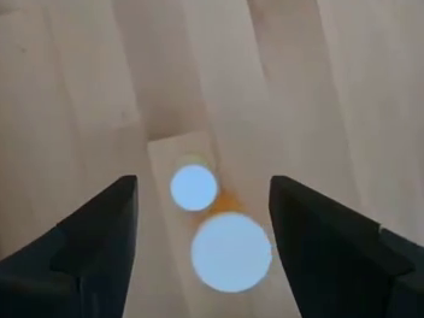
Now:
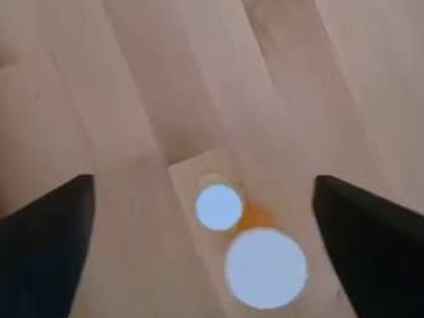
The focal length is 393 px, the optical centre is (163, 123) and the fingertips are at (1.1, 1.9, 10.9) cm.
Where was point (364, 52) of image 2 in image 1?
[356, 54]
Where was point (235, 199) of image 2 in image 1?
[211, 181]
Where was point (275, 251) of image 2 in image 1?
[242, 236]
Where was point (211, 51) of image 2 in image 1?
[206, 32]
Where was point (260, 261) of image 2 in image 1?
[227, 244]
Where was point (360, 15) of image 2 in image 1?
[358, 16]
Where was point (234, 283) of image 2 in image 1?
[198, 264]
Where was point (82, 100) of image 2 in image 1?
[69, 62]
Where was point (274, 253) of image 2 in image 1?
[241, 238]
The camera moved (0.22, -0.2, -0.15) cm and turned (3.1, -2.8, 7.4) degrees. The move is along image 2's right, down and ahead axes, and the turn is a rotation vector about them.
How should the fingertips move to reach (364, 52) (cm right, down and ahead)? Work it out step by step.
In image 1: (356, 54)
Lens distortion: small
Corrected for the turn = (356, 54) rotated by (-3.1, 2.8, -7.4) degrees = (369, 48)
Shift in x = 369 - 364 = 5 px, too small to triangulate
Depth by eye ~ 27.2 cm
Right of the camera ~ 14.1 cm
Down from the camera ~ -4.9 cm
Offset = (right, down, depth) - fingertips = (14.1, -4.9, 27.2) - (1.1, 1.9, 10.9) = (13.0, -6.8, 16.3) cm
Would the fingertips close on that exact spot? no
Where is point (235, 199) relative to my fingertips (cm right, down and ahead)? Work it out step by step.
In image 1: (211, 181)
Lens distortion: small
Corrected for the turn = (211, 181) rotated by (-3.1, 2.8, -7.4) degrees = (240, 195)
Shift in x = 240 - 235 = 5 px, too small to triangulate
Depth by eye ~ 22.4 cm
Right of the camera = (x - centre x) * depth / focal length = (235 - 163) * 22.4 / 393 = 4.1 cm
Down from the camera = (y - centre y) * depth / focal length = (199 - 123) * 22.4 / 393 = 4.3 cm
Offset = (right, down, depth) - fingertips = (4.1, 4.3, 22.4) - (1.1, 1.9, 10.9) = (3.0, 2.4, 11.5) cm
Would the fingertips close on that exact spot? no
